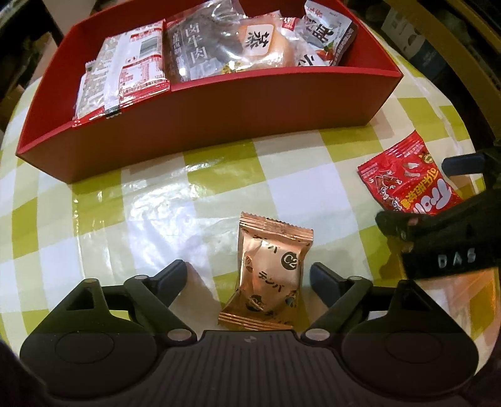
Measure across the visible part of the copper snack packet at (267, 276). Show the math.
True span ≈ 4.0 cm
Edge pixels: (238, 270), (301, 284)
Span in the image = √((301 − 238)² + (284 − 270)²) = 65 px
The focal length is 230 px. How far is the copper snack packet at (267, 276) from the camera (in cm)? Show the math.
Depth = focal length × true span ÷ span in the image = 230 × 4.0 ÷ 65 = 14.2 cm
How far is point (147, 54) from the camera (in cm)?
11.4
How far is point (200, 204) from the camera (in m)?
0.159
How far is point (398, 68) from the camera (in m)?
0.118
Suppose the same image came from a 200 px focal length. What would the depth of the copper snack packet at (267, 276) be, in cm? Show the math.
Depth = focal length × true span ÷ span in the image = 200 × 4.0 ÷ 65 = 12.3 cm
